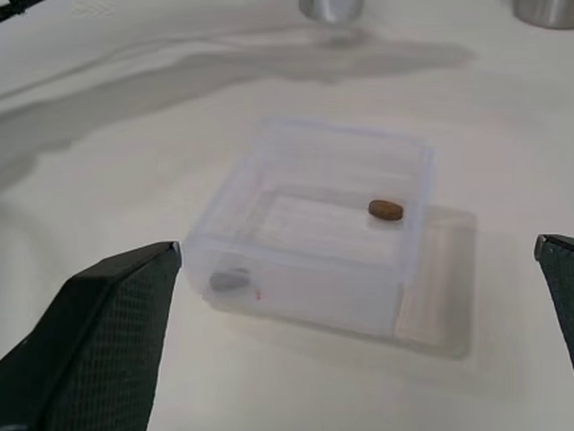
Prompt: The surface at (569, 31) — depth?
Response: approximately 53.2 cm

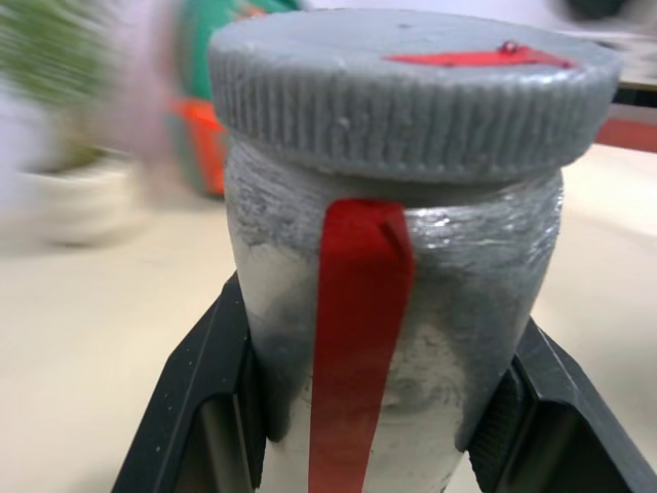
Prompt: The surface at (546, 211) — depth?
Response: approximately 5.6 cm

